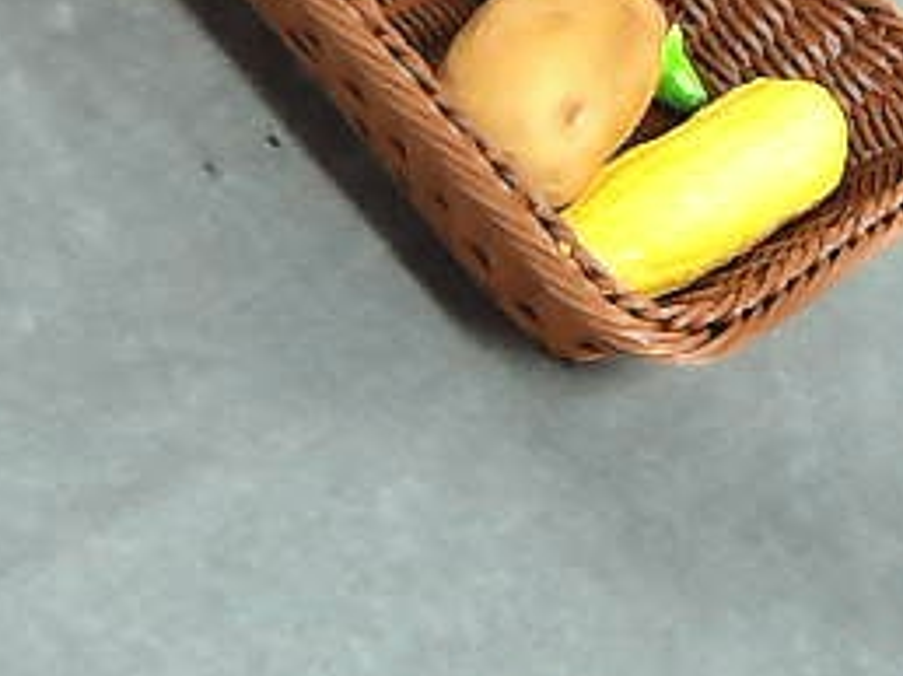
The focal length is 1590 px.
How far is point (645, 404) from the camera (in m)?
0.476
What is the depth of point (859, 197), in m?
0.493
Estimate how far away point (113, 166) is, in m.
0.442
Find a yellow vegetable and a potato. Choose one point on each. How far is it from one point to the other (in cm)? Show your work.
Yellow vegetable: at (694, 197), depth ≈ 46.3 cm
Potato: at (554, 68), depth ≈ 44.8 cm
Difference across the image ≈ 5.4 cm
Depth difference = 46.3 − 44.8 = 1.5 cm
Total distance = √(difference across the image² + depth difference²) = √(5.4² + 1.5²) = 5.6 cm
